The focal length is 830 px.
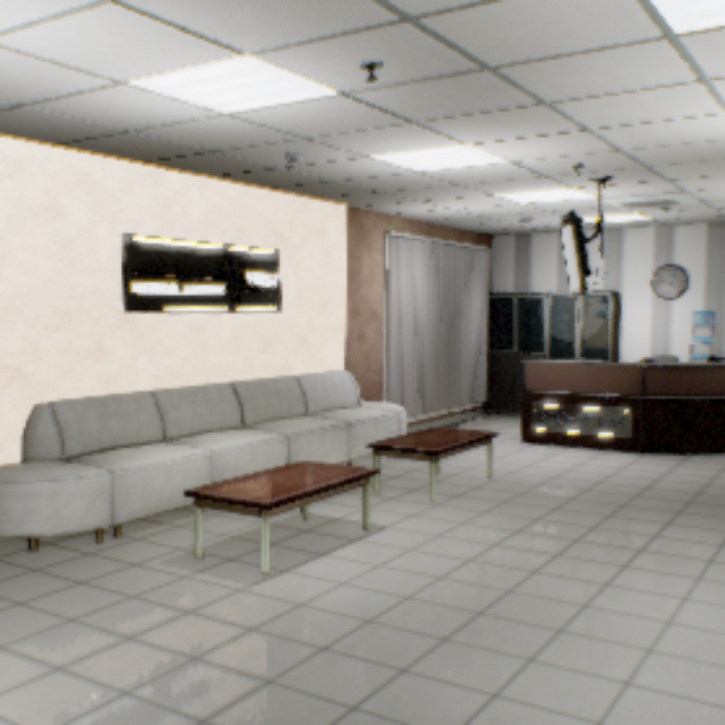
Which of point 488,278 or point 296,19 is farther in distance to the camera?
point 488,278

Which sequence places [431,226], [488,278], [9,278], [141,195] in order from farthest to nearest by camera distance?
[488,278] > [431,226] > [141,195] > [9,278]

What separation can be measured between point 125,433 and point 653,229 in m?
10.1

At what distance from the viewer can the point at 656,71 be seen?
5101 millimetres

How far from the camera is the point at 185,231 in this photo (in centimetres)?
851

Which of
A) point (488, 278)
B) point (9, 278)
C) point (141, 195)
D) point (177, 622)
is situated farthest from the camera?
point (488, 278)

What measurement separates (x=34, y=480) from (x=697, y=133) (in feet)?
19.4

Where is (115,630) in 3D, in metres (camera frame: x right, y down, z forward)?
(-1.47, 1.58, 4.74)

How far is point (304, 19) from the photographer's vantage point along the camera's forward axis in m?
4.09

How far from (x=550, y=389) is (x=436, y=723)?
8.34 metres

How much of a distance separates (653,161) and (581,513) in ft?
11.2

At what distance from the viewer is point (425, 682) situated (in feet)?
13.7

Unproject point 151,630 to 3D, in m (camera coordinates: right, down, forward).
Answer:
(-1.26, 1.58, 4.76)

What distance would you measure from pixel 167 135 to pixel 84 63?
1962 millimetres

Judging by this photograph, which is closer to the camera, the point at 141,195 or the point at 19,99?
the point at 19,99

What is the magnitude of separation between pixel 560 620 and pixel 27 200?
528cm

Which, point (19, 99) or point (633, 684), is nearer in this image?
point (633, 684)

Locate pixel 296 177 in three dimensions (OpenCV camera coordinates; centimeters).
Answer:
(-73, -194, 878)

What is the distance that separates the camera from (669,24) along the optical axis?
429 cm

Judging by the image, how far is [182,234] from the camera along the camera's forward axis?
8474mm

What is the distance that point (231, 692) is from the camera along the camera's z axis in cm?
400

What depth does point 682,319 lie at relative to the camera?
14.0 meters

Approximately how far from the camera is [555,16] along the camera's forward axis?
13.6 feet
